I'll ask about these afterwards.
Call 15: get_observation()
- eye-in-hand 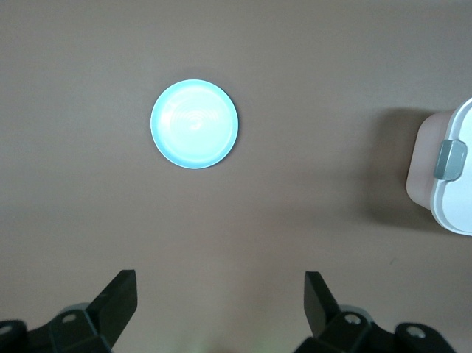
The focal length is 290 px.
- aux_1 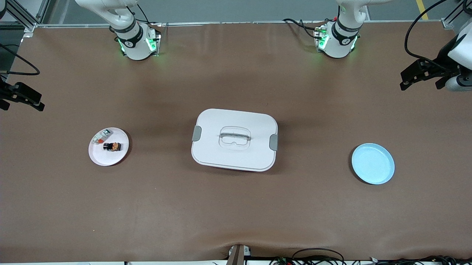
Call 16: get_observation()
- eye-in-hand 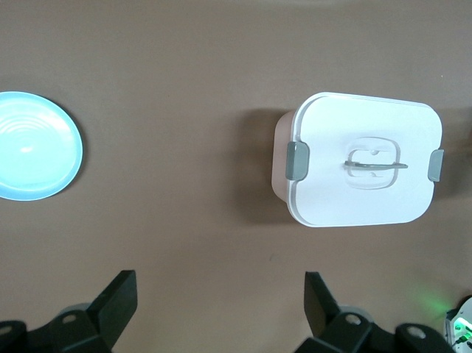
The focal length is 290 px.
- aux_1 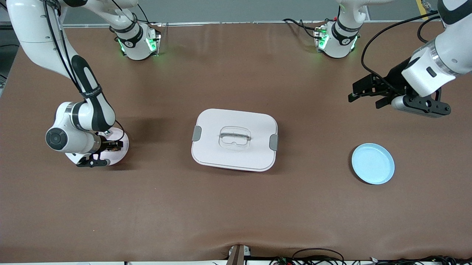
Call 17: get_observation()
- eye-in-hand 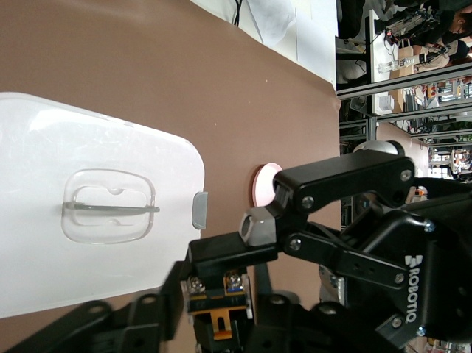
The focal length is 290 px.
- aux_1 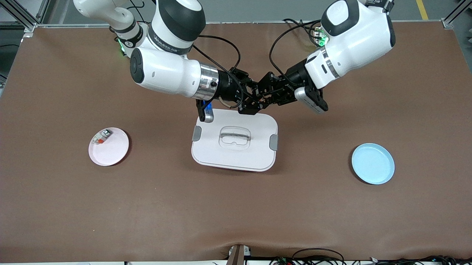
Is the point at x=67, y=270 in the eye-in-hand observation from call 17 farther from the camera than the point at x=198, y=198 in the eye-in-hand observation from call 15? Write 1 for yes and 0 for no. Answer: 0
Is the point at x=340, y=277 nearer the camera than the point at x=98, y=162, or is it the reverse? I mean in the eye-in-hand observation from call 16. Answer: point at x=98, y=162
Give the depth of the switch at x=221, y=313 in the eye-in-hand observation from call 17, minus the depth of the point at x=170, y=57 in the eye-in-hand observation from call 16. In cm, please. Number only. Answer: -41.5
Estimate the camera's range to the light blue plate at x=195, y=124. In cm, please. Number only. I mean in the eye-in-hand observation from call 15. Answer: 61.1
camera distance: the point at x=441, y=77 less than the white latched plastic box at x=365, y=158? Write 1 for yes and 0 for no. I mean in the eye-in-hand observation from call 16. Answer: 0
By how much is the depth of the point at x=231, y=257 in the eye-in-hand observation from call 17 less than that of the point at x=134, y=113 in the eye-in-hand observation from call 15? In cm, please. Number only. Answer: 49.7
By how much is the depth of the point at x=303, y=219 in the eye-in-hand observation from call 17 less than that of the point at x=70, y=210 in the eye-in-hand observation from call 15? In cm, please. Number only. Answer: 53.2
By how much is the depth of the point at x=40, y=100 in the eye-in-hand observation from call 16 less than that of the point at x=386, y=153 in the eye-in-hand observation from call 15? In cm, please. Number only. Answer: 12.9
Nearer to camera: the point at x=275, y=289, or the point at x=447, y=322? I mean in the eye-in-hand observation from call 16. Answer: point at x=275, y=289
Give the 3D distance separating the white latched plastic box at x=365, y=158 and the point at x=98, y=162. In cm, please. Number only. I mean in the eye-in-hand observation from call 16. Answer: 49.5
